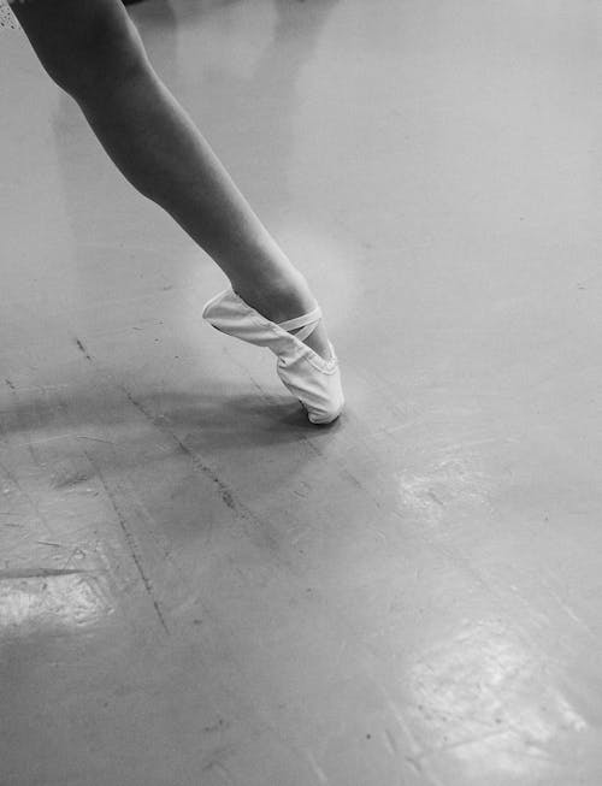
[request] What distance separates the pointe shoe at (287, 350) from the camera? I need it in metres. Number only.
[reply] 1.48
